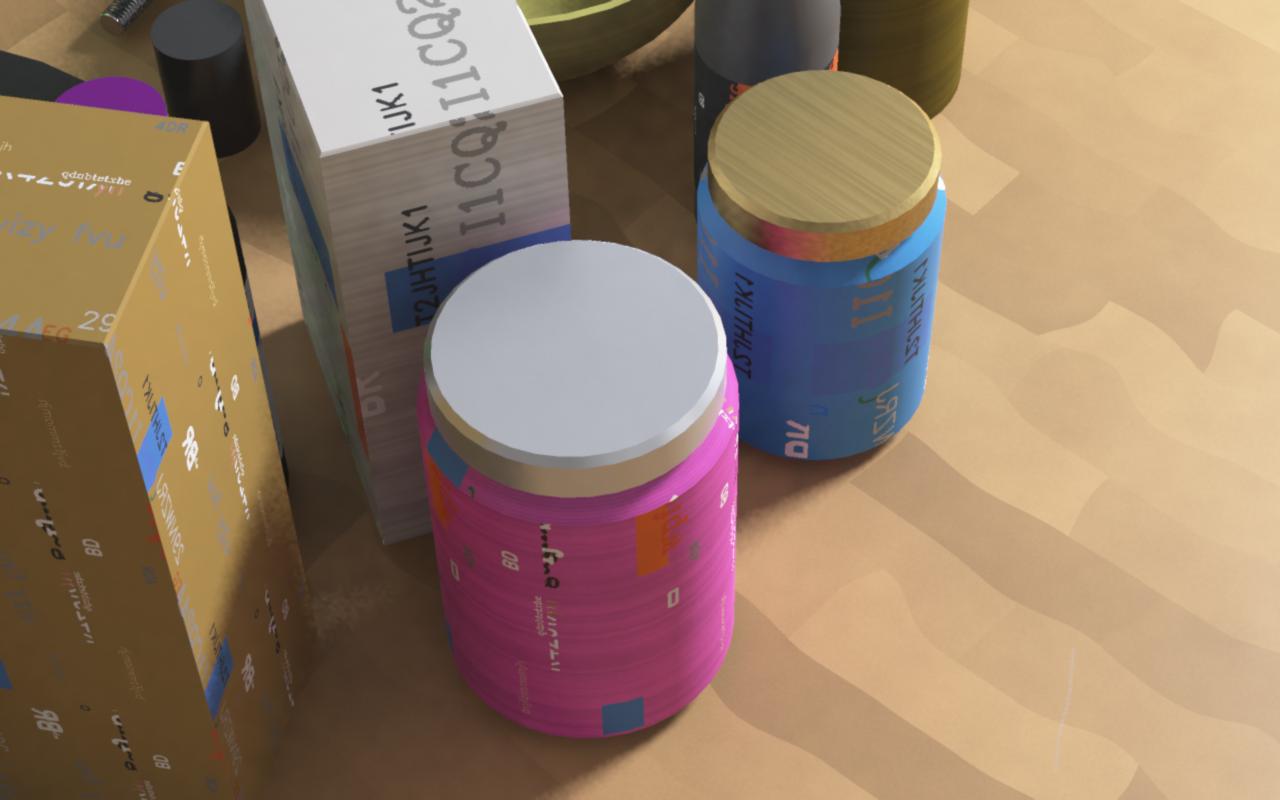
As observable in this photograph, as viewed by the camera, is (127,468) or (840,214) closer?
(127,468)

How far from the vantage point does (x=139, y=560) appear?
535 millimetres

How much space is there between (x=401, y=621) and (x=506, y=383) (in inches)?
5.02

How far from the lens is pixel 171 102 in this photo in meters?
0.78

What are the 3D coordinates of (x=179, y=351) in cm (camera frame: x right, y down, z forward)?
(-10.1, -1.1, 52.1)

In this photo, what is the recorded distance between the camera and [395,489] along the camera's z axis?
67.3cm

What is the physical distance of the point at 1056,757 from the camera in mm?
642

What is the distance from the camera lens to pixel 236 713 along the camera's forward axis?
60.2cm

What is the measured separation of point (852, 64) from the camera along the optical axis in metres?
0.77

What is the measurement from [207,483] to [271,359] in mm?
188

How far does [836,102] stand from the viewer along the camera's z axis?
2.172 ft

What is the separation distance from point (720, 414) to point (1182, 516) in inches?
7.01

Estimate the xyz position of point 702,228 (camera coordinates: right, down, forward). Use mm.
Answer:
(17, -48, 663)

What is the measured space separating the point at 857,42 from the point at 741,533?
17.4 centimetres

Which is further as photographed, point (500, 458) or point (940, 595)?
point (940, 595)

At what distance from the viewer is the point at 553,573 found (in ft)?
1.92

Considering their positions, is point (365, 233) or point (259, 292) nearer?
point (365, 233)
